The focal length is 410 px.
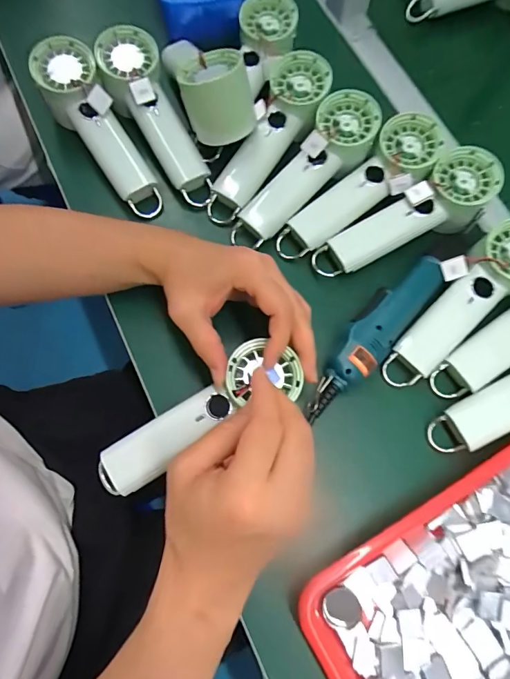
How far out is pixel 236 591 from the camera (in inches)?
10.19

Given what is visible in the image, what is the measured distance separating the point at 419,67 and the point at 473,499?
0.658 metres

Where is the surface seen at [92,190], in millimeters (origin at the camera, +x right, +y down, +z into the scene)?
(-187, -171, 470)

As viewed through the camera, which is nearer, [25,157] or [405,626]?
[405,626]

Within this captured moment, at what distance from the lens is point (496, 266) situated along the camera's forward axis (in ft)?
1.230

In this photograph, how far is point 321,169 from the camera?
42.3 cm

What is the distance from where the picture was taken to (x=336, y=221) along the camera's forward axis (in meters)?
0.426

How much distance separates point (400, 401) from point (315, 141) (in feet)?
0.870

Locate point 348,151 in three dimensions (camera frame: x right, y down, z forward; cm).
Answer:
(9.5, -19.0, 41.3)

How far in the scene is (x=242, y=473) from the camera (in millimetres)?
234

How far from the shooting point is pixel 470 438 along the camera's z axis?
1.197ft

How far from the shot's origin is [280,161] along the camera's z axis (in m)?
0.435

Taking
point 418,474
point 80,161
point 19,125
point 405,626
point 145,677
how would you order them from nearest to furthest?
point 145,677 < point 405,626 < point 418,474 < point 80,161 < point 19,125

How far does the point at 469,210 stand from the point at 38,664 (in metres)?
0.573

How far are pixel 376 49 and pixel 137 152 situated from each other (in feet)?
1.139

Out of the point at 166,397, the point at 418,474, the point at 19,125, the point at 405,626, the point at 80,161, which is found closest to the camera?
the point at 405,626

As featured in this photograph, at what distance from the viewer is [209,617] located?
25.1 centimetres

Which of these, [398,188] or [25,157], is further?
[25,157]

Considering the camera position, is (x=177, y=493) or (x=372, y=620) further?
(x=372, y=620)

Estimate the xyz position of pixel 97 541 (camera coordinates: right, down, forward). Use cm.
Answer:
(-20.3, 26.1, 52.9)

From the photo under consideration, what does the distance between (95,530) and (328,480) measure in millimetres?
337

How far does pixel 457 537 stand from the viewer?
0.342 m

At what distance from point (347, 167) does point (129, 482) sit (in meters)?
0.365
